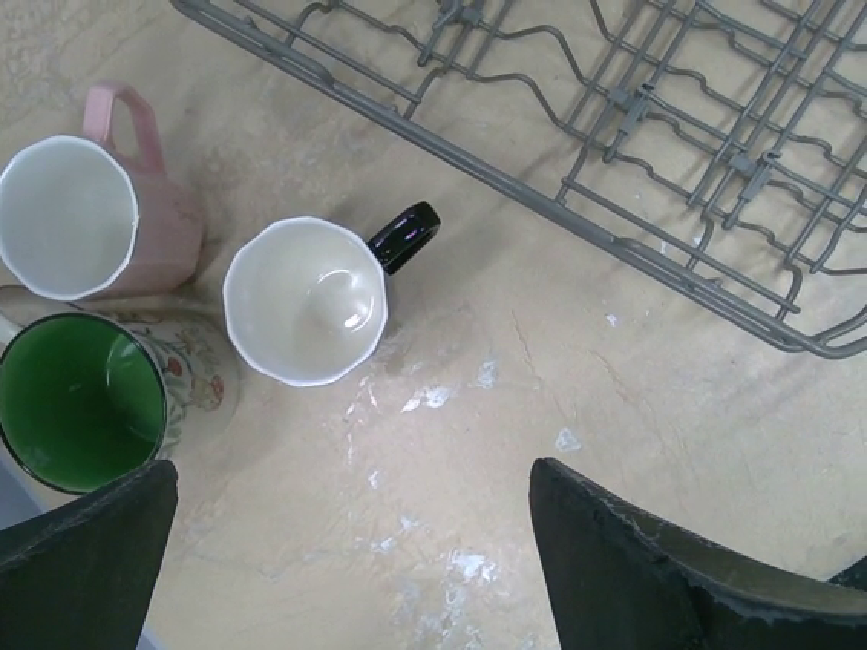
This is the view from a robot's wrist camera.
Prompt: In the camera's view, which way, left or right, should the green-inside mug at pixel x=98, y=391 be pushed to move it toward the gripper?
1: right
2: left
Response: 1: right

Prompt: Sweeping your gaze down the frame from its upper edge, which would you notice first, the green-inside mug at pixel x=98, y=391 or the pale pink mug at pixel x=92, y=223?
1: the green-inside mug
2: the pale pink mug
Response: 2: the pale pink mug

